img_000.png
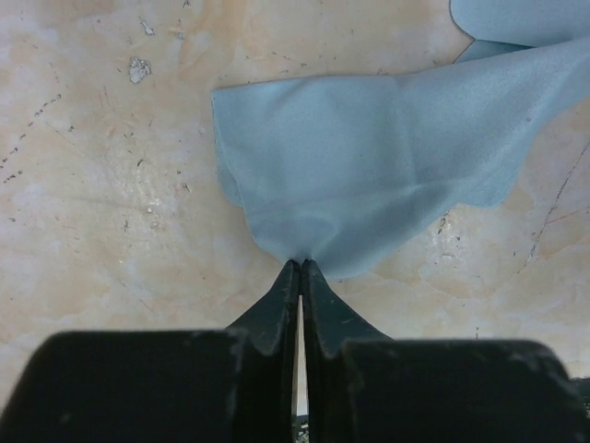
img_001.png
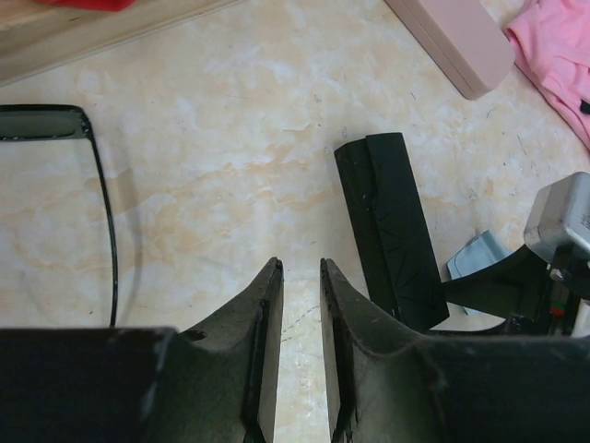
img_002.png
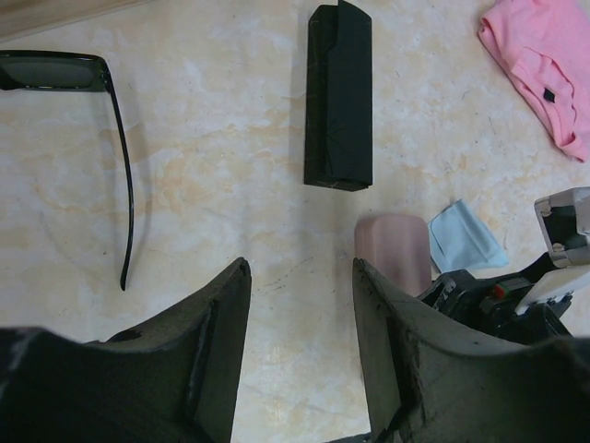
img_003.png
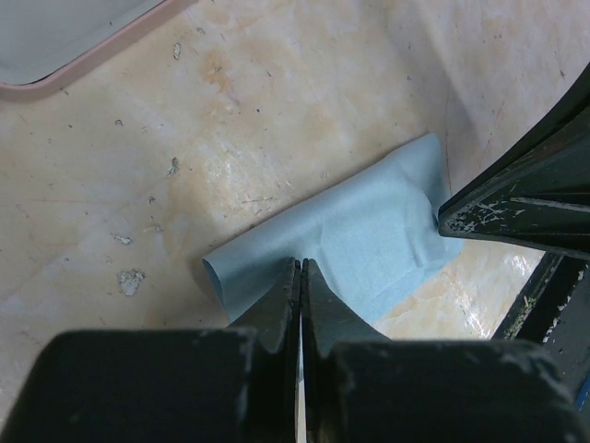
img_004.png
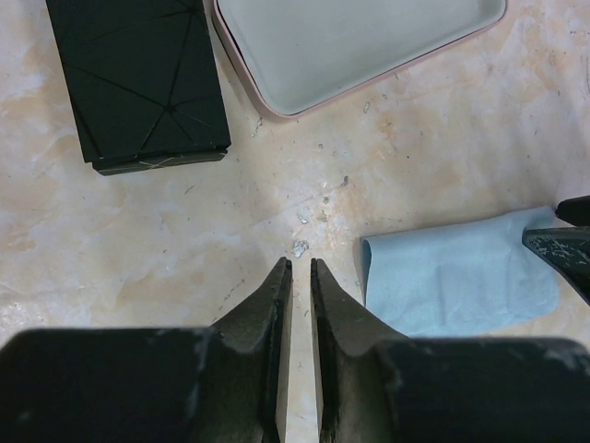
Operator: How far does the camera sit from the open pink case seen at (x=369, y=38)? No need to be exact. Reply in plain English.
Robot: From the viewpoint of this photo, the open pink case seen at (x=369, y=38) is 194 mm away.
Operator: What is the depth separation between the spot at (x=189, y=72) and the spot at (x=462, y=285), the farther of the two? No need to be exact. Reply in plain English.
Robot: The offset in depth of the spot at (x=462, y=285) relative to the spot at (x=189, y=72) is 78 mm.
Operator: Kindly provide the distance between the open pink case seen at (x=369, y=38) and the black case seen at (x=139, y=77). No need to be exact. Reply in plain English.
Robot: Taking depth into account, the open pink case seen at (x=369, y=38) and the black case seen at (x=139, y=77) are 126 mm apart.
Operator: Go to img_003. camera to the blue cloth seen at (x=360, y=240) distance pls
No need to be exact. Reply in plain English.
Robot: Along the camera's viewing axis, the blue cloth seen at (x=360, y=240) is 167 mm out.
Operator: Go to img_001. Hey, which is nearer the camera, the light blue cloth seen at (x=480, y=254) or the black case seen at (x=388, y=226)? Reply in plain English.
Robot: Comparing how far the light blue cloth seen at (x=480, y=254) and the black case seen at (x=388, y=226) are from the camera, the nearer is the black case.
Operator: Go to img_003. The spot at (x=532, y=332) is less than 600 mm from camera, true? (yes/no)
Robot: Yes.
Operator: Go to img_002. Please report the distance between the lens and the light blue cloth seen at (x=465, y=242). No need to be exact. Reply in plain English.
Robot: In camera coordinates, the light blue cloth seen at (x=465, y=242) has a depth of 395 mm.
